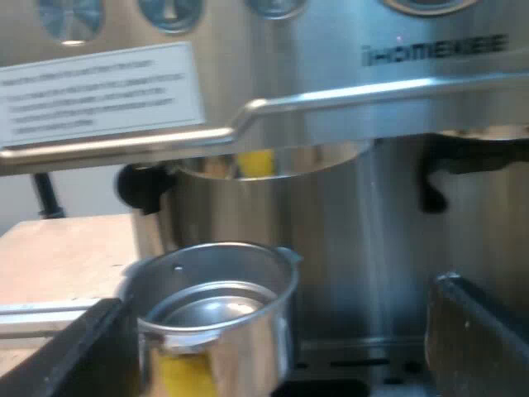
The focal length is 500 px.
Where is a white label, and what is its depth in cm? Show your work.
Pixel: (99, 91)
Edge pixels: (91, 54), (103, 138)
Size in the image = sqrt((103 - 91)^2 + (138 - 54)^2) = 85 px
True size ≈ 2.6 cm
Depth = focal length * true size / size in the image = 500 * 2.6 / 85 = 15.3 cm
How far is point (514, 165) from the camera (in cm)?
27.2
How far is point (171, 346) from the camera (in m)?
0.144
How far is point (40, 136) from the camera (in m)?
0.166
